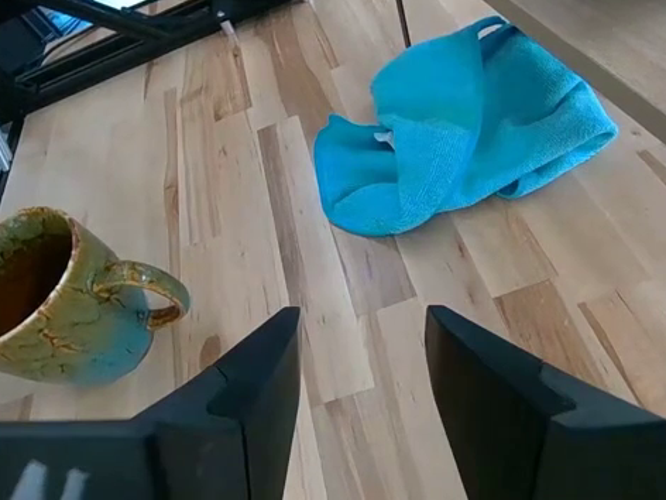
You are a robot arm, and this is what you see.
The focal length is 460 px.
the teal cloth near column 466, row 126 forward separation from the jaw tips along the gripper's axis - 26.1 cm
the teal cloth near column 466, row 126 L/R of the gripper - Right
